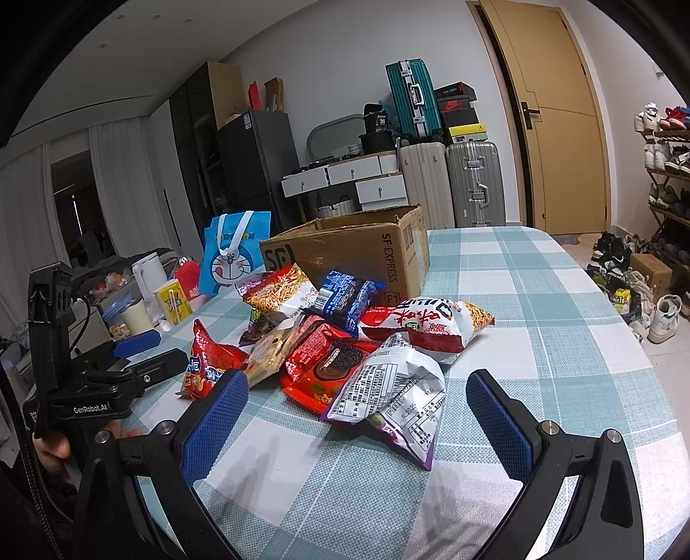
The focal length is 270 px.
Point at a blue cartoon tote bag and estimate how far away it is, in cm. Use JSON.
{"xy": [233, 236], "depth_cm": 74.7}
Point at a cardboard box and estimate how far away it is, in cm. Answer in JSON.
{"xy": [382, 246], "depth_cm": 29.4}
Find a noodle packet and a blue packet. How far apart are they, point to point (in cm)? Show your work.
Noodle packet: at (286, 292), depth ~ 30.5 cm
Blue packet: at (343, 298), depth ~ 28.5 cm
Offset in the image plane ~ 7.0 cm
Depth offset = 30.5 - 28.5 = 2.0 cm
Distance = sqrt(offset in the image plane**2 + depth offset**2) = sqrt(7.0**2 + 2.0**2) = 7.3 cm
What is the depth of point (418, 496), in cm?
13.1
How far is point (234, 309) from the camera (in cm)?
52.7
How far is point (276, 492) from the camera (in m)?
0.149
